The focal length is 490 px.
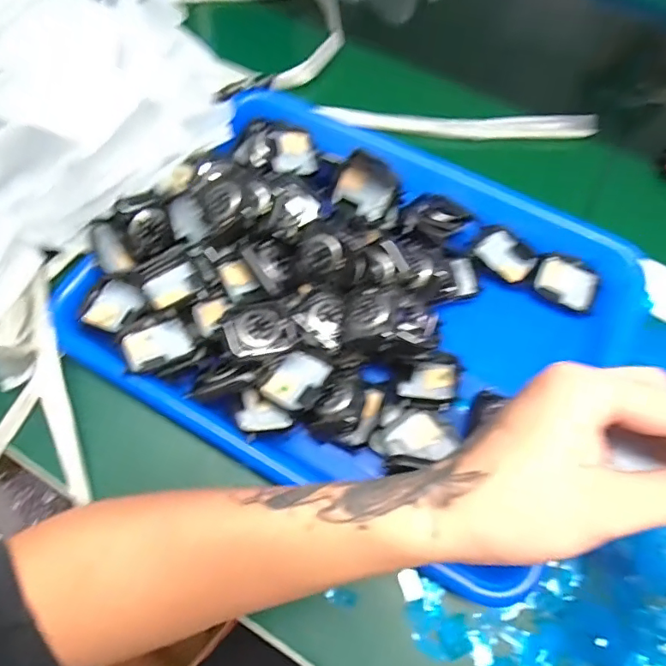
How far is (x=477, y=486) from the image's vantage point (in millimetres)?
196

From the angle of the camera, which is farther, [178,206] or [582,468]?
[178,206]

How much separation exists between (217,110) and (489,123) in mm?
222

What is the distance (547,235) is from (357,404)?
188 mm

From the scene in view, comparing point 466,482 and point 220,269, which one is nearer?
point 466,482

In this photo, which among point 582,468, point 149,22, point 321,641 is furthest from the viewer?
point 149,22

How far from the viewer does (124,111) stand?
30.4 cm

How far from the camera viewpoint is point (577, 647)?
26.8 centimetres

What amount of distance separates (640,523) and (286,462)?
0.177 metres

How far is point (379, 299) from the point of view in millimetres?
301

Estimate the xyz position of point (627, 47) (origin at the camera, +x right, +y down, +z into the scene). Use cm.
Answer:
(52.6, -51.1, 88.9)

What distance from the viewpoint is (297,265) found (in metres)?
0.326

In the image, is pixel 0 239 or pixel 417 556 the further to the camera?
pixel 0 239

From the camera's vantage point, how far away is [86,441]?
0.310 m

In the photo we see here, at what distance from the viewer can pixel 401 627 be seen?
0.273 meters

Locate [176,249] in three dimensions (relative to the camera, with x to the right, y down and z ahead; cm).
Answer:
(-10.6, -5.7, 33.3)

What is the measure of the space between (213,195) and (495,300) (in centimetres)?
20.4

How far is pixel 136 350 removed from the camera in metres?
0.303

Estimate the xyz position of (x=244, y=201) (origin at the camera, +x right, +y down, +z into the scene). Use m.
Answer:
(-0.056, -0.084, 0.315)

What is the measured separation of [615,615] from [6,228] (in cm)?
40.9

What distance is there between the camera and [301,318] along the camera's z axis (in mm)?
312

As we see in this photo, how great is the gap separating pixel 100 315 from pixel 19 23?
0.535ft

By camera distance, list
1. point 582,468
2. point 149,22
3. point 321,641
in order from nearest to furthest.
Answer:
point 582,468
point 321,641
point 149,22
